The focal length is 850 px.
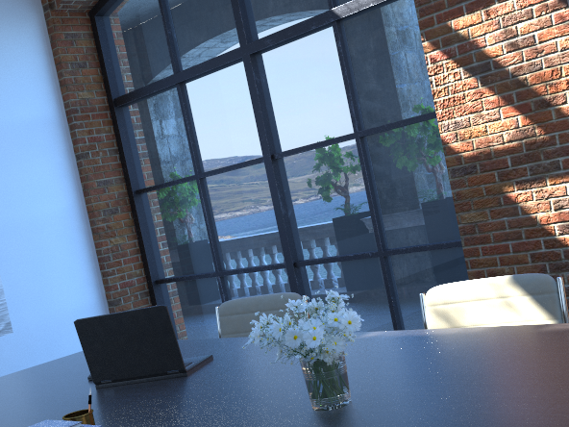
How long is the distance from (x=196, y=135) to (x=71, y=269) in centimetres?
160

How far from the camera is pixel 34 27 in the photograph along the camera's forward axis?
736cm

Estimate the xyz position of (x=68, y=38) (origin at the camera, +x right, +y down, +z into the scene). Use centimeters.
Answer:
(-190, -153, 748)

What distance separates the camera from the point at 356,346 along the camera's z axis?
3012mm

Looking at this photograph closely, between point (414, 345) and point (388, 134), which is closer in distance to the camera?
point (414, 345)

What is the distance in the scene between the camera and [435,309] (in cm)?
331

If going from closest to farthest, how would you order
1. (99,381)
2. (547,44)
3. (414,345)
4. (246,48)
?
(414,345) → (99,381) → (547,44) → (246,48)

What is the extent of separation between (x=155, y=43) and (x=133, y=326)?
4.57m

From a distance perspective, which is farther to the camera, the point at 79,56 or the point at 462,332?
the point at 79,56

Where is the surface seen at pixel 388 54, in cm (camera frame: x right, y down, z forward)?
(68, -104, 566)

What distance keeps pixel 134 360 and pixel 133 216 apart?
4670 millimetres

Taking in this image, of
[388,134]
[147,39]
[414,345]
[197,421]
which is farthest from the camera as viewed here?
[147,39]

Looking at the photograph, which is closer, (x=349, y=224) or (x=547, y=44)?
(x=547, y=44)

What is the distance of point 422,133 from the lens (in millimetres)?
5574

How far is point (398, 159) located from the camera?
18.8 feet

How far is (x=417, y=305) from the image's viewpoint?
5.81 m

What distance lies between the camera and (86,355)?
3.18m

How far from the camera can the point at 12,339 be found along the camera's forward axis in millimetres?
6807

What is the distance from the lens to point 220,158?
6911mm

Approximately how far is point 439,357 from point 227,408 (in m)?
0.66

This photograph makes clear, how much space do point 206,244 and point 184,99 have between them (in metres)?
1.23

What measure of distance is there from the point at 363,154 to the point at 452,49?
4.14 feet

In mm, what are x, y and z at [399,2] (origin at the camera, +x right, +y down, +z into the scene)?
(732, -1347, 5542)
